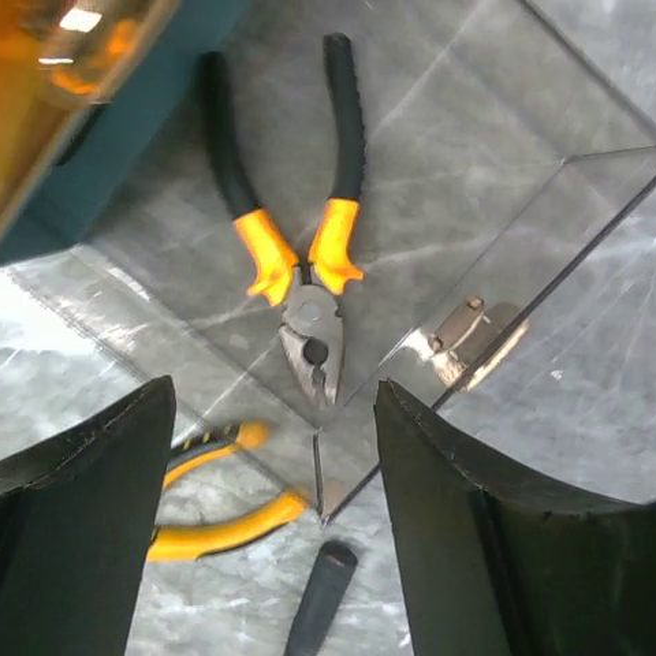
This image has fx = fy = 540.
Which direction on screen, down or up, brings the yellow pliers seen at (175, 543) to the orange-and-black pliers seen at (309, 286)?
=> up
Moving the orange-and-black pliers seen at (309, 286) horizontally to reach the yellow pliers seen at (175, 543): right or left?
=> left
